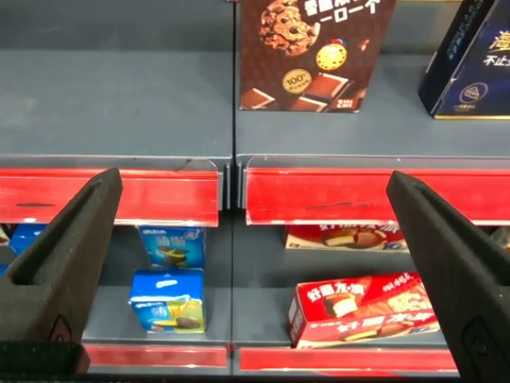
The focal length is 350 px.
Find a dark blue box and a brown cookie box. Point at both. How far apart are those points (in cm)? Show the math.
Dark blue box: at (504, 59), depth: about 22.8 cm
Brown cookie box: at (312, 53), depth: about 23.3 cm
Gap in the image plane: about 12.6 cm
Depth gap = 23.3 - 22.8 = 0.5 cm
Distance = sqrt(gap in the image plane^2 + depth gap^2) = sqrt(12.6^2 + 0.5^2) = 12.6 cm
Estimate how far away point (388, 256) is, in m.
0.66
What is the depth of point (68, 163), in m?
0.24
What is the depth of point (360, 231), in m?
0.62
